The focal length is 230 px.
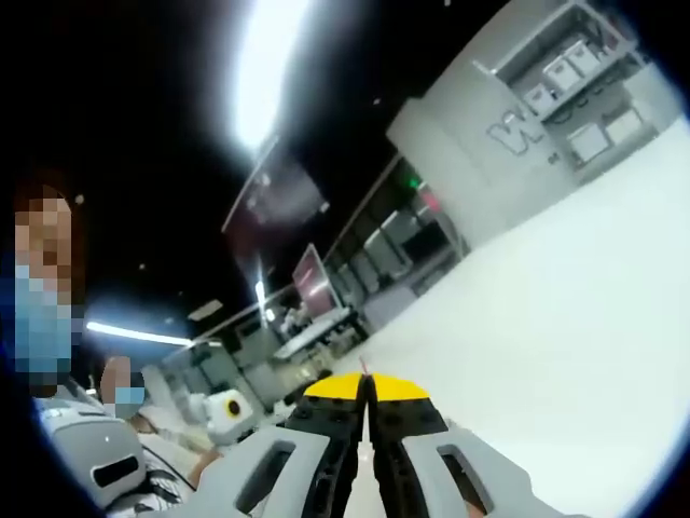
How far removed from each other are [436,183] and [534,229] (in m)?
2.682

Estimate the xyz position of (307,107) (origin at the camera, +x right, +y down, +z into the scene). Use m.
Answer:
(-0.644, -1.951, 2.211)

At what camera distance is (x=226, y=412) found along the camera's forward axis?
210 mm

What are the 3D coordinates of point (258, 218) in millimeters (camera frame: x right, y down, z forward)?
(-416, -202, 844)

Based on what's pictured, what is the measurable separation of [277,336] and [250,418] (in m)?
5.128

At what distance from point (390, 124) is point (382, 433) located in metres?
3.905

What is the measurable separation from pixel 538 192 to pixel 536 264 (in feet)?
9.150

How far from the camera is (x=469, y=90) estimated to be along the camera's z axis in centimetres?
219.6

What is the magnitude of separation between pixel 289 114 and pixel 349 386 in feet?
9.633

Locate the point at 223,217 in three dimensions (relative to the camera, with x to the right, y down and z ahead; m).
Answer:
(-2.034, -0.755, 2.887)

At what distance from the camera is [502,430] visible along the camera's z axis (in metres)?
0.132

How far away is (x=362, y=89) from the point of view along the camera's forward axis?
231.8 centimetres

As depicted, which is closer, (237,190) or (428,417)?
(428,417)

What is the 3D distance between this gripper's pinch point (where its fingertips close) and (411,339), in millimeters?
446

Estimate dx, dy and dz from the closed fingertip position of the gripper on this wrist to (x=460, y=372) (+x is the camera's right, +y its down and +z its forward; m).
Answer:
(0.126, 0.088, 0.142)

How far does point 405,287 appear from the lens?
247.5 centimetres

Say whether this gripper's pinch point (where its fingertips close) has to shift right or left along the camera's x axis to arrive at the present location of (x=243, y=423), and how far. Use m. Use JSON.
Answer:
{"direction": "left", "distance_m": 0.163}

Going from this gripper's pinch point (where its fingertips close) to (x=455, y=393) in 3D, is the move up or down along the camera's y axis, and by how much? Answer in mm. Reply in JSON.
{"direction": "down", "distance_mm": 98}

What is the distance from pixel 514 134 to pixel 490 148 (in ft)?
1.455

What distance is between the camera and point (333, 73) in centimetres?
192.1

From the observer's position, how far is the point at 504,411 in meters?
0.152

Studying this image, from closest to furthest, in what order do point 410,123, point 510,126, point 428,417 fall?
point 428,417 → point 510,126 → point 410,123

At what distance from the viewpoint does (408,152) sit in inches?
124.06

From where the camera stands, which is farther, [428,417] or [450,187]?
[450,187]

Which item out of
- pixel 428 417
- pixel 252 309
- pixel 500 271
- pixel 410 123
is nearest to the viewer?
pixel 428 417

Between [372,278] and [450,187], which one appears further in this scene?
[372,278]

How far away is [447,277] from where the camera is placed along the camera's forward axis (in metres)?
0.991
